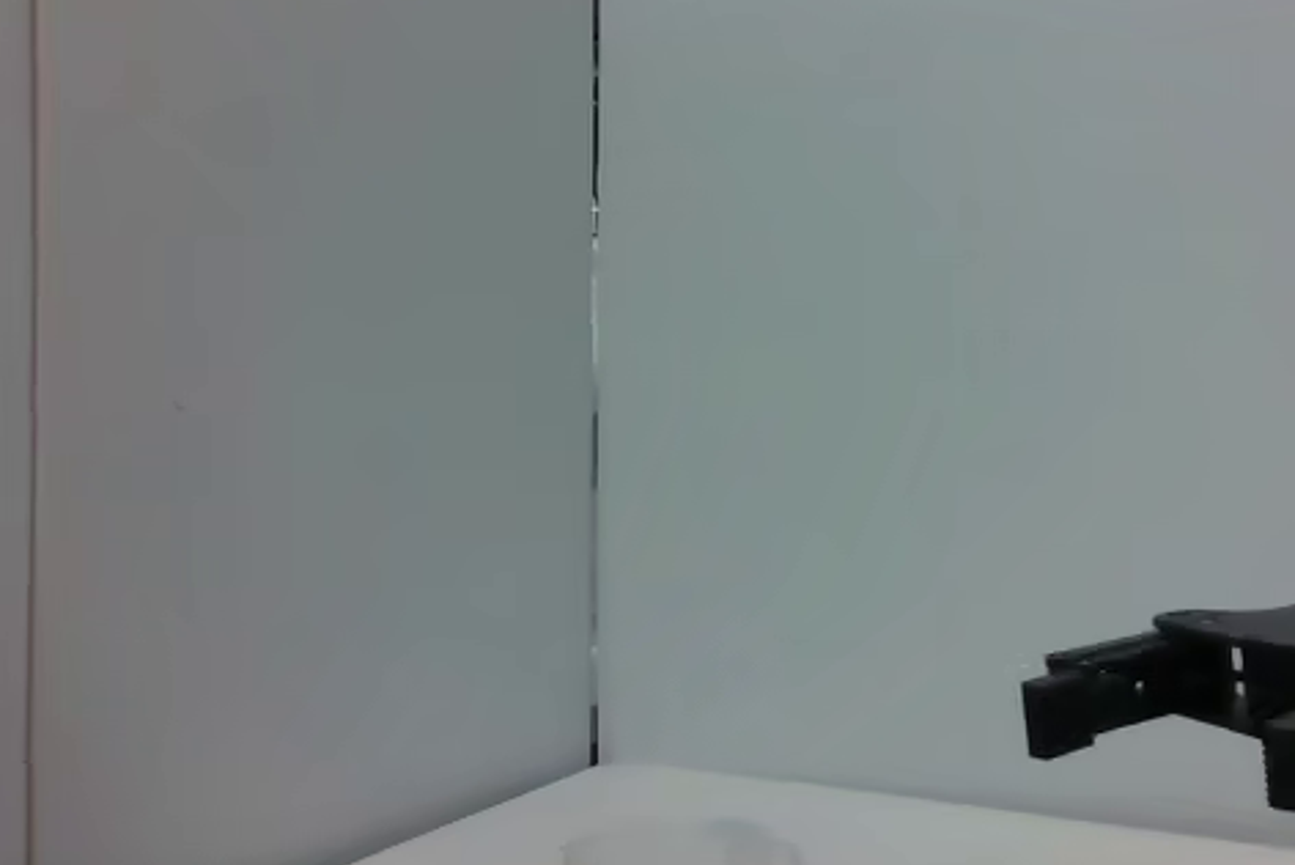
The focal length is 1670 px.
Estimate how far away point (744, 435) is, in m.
0.892
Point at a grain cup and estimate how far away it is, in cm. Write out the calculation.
Pixel: (676, 852)
Edges: (569, 842), (799, 855)
Span in pixels = √((799 − 569)² + (855 − 842)²) = 230 px
True span ≈ 10.4 cm
Depth = focal length × true span ÷ span in pixels = 1670 × 10.4 ÷ 230 = 75.5 cm
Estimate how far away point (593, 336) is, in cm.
92.5
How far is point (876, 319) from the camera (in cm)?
85.7
